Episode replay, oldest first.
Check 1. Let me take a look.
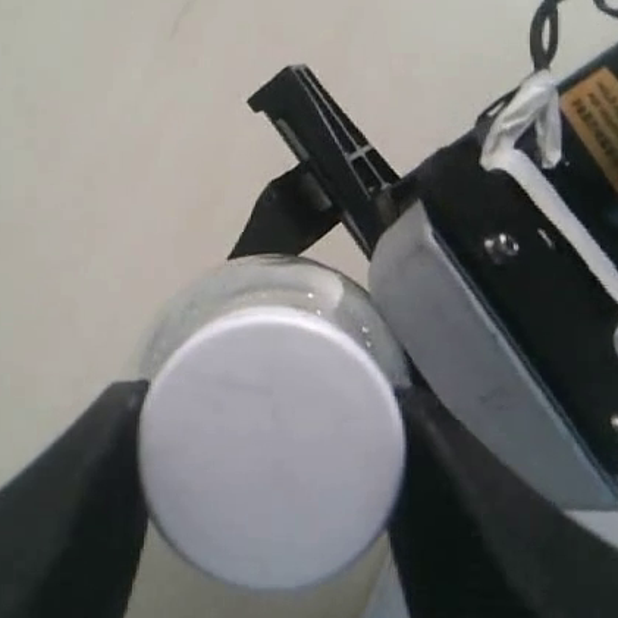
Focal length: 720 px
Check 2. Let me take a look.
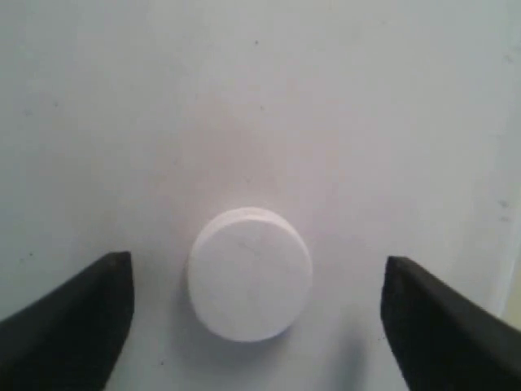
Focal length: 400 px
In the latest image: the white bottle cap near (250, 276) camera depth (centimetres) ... 12.3
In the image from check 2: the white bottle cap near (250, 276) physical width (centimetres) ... 3.9
